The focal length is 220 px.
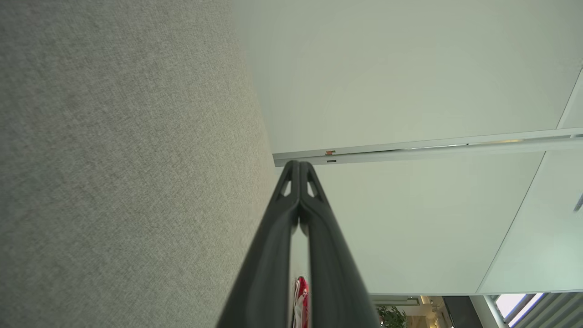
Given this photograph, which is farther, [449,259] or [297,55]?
[449,259]

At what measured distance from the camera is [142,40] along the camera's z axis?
15.7cm

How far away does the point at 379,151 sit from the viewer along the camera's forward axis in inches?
30.36

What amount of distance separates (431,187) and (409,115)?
0.30 m

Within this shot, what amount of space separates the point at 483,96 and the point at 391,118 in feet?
0.82

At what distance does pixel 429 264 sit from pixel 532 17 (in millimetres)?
998

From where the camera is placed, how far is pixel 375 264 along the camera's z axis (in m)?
1.10

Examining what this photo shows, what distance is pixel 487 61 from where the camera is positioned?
1.865 feet

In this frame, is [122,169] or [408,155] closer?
[122,169]

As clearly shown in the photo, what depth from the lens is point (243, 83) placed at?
13.32 inches

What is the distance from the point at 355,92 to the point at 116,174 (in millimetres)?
642

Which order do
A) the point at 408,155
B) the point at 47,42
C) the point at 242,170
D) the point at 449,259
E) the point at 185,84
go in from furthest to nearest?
the point at 449,259 → the point at 408,155 → the point at 242,170 → the point at 185,84 → the point at 47,42

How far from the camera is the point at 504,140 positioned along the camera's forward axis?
26.59 inches

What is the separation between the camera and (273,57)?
25.02 inches

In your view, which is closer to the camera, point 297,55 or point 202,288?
point 202,288

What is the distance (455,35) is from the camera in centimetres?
54.7

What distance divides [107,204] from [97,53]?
8.8 cm

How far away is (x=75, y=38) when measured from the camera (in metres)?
0.11

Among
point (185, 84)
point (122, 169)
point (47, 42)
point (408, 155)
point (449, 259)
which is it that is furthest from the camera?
point (449, 259)

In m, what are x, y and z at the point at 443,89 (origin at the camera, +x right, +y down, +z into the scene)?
(0.431, -0.203, 0.623)

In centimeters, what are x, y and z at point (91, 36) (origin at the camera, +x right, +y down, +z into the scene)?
(-11.4, -7.1, 12.2)

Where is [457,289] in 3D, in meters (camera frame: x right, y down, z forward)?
(0.853, 0.661, 1.126)

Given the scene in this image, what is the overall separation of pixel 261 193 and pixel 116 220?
23.8 cm
